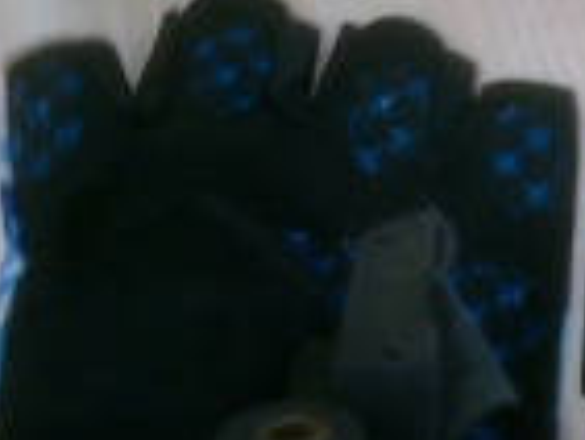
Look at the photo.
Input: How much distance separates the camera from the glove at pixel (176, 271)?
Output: 13.1 cm
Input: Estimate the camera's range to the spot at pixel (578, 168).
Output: 13.9 cm
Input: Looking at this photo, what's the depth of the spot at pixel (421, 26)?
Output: 14.7 cm
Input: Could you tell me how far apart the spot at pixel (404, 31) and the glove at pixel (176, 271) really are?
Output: 5.3 cm
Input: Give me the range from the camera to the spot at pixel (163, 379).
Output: 12.6 cm
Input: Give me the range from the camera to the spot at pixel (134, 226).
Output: 13.5 cm
